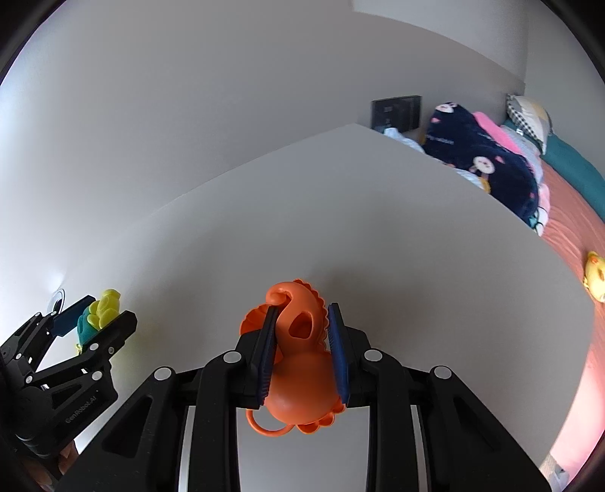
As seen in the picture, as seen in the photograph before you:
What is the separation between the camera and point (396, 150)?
294mm

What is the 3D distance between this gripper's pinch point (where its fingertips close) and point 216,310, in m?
0.082

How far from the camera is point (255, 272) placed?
0.191 meters

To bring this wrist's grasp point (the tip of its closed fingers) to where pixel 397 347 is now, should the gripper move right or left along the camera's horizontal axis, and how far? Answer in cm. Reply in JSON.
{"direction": "right", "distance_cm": 6.3}

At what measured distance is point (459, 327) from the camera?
0.456 ft

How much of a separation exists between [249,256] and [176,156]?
0.175 meters

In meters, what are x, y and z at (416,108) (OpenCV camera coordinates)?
(0.261, -0.335, 0.409)

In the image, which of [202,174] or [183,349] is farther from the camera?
[202,174]

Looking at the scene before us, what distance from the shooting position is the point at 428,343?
137mm

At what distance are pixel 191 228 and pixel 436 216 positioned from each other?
0.855 feet

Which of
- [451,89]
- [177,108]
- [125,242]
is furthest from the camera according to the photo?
[451,89]

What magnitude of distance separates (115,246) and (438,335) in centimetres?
37.2

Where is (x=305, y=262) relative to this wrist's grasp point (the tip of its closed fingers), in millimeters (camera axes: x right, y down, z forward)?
(1, -30, 62)

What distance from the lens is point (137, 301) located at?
184mm

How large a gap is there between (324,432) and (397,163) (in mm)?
301

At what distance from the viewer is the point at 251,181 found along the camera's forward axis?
0.276 meters

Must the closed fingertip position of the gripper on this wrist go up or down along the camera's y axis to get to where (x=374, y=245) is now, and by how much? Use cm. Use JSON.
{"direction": "up", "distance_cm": 4.5}

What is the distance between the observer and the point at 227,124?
0.839 feet

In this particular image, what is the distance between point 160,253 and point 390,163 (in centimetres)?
29.8

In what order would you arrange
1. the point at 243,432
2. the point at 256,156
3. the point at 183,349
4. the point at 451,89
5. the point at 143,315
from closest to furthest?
1. the point at 243,432
2. the point at 183,349
3. the point at 143,315
4. the point at 256,156
5. the point at 451,89

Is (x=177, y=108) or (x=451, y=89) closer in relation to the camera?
(x=177, y=108)

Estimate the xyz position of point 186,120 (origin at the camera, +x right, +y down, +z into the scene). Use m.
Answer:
(-0.141, -0.163, 0.221)

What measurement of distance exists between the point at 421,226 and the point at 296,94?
9.78 inches

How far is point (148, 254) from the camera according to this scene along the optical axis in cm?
22.1

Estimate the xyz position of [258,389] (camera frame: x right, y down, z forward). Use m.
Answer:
(-0.015, 0.045, 0.068)

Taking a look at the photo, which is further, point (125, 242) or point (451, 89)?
point (451, 89)

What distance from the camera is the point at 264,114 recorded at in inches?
10.79
